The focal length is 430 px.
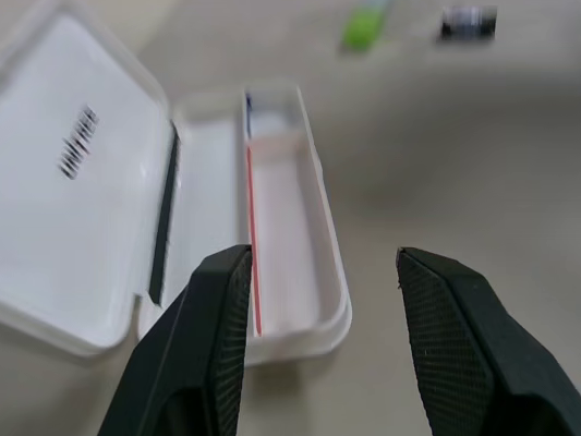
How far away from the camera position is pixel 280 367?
0.158m

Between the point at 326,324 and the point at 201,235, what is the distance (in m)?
0.086

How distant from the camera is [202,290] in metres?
0.073

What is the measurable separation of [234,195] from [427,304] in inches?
6.24

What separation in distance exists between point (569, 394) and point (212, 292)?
55 millimetres

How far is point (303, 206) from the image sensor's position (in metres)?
0.212

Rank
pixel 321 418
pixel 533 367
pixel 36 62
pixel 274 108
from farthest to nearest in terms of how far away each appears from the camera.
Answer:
pixel 274 108 > pixel 36 62 > pixel 321 418 > pixel 533 367

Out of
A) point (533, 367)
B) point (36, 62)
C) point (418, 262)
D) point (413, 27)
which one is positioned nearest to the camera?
point (533, 367)

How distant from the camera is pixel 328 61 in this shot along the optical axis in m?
0.317

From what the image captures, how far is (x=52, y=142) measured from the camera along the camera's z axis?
0.177 metres

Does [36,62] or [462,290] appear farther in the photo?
[36,62]

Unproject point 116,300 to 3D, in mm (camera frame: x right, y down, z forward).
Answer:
(-70, 33, 171)

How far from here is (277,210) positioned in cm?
21.4

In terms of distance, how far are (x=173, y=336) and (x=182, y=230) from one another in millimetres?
157

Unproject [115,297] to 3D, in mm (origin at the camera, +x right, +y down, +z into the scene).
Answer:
(-71, 32, 172)

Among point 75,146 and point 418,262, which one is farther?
point 75,146

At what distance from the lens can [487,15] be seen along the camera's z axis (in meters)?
0.338

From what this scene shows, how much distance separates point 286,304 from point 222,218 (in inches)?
2.48

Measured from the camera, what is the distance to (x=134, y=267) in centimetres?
18.6

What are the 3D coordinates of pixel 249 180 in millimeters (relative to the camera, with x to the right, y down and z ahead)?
(-22, -20, 230)

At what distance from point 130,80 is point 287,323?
164 mm

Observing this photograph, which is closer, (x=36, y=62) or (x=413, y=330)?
(x=413, y=330)

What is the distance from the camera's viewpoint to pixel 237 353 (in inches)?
2.96
